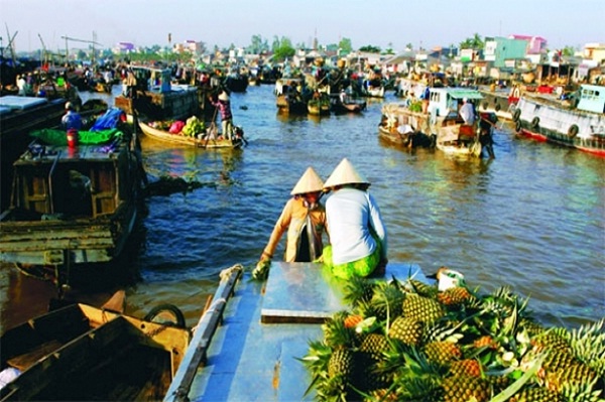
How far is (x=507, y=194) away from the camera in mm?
16859

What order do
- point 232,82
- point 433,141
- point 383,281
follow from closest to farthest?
point 383,281 < point 433,141 < point 232,82

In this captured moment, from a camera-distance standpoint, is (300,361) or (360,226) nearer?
(300,361)

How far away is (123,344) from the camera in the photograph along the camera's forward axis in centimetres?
573

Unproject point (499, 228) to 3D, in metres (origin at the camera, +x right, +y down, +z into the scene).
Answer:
(4.88, 0.67, 13.32)

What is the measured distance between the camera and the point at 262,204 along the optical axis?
1508cm

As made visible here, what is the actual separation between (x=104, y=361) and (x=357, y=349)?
340 cm

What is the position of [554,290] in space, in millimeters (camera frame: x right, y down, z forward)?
(4542, 1620, 9719)

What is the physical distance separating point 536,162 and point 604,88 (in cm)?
631

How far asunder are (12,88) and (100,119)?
24.3 meters

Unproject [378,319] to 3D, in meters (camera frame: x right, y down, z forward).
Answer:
(0.49, 0.77, 3.46)

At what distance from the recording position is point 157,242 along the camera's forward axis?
454 inches

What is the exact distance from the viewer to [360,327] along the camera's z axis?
3.34 metres

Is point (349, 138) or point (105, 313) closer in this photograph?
point (105, 313)

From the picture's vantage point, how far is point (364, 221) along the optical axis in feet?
14.8

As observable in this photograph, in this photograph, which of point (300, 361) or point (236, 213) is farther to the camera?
point (236, 213)

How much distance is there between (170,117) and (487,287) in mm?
22586

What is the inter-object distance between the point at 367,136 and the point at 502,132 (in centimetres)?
863

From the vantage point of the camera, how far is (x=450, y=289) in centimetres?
383

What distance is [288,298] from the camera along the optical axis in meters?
4.17

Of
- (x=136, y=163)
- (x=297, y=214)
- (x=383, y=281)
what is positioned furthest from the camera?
(x=136, y=163)

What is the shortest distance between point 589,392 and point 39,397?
4430mm

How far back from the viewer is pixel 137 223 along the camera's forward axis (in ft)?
39.5
